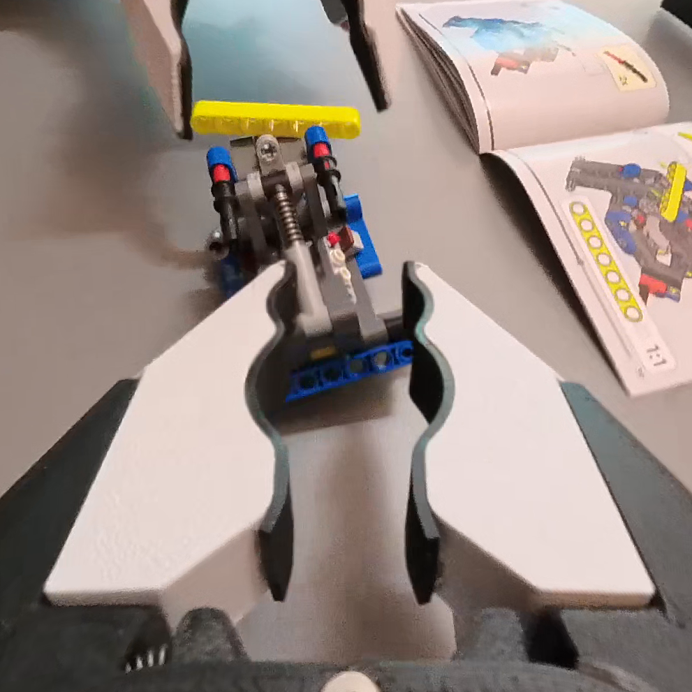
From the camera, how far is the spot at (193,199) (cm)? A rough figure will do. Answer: 24 centimeters
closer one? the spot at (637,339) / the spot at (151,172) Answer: the spot at (637,339)
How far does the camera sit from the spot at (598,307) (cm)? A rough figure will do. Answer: 21 centimeters
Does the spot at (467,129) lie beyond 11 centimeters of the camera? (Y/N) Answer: Y
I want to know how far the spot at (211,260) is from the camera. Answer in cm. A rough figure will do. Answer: 22 centimeters
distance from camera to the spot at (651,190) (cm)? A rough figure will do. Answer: 23 centimeters
